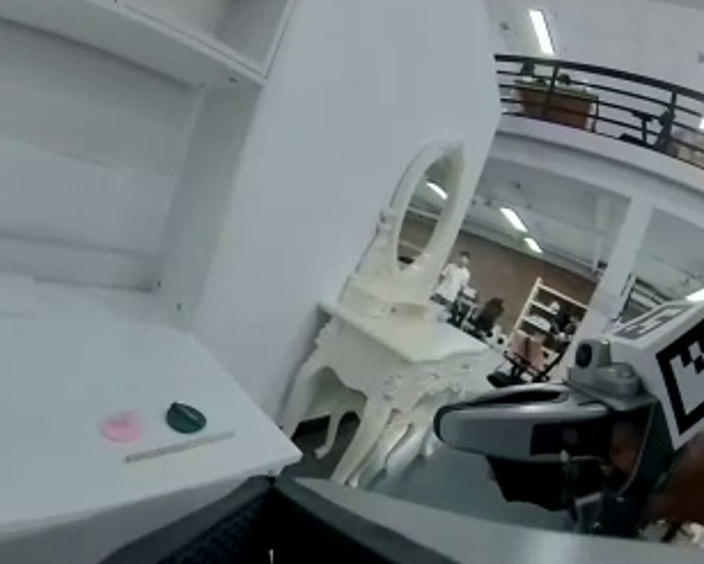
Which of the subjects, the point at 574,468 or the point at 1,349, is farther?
the point at 1,349

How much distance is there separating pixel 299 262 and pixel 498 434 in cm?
104.2

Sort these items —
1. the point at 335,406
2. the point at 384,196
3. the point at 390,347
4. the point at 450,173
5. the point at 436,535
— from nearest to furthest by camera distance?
the point at 436,535, the point at 390,347, the point at 384,196, the point at 335,406, the point at 450,173

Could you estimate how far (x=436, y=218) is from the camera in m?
1.97

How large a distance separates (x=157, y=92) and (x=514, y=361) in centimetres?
463.1

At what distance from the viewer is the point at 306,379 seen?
140.0 centimetres

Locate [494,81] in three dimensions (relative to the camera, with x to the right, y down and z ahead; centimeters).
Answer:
(82.9, -110.9, 183.1)

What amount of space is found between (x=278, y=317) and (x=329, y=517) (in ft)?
3.87

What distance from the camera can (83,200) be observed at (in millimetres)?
590

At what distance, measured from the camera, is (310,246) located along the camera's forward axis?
3.972 feet

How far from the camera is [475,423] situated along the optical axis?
0.691 ft

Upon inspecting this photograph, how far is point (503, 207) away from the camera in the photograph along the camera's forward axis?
17.125 feet

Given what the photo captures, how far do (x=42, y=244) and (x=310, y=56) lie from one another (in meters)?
0.86

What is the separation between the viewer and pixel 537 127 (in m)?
3.77

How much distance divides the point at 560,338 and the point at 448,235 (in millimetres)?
4123

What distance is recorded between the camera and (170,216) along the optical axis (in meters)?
0.75

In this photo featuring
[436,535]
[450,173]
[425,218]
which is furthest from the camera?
[425,218]

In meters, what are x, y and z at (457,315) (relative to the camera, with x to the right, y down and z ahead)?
(1.606, 0.488, 5.337)

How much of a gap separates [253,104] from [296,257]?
25.10 inches

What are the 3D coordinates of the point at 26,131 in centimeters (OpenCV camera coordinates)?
(-60.1, -31.2, 45.7)

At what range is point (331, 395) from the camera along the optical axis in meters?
1.61

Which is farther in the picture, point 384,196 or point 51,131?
point 384,196

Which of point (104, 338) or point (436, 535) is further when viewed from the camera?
point (104, 338)
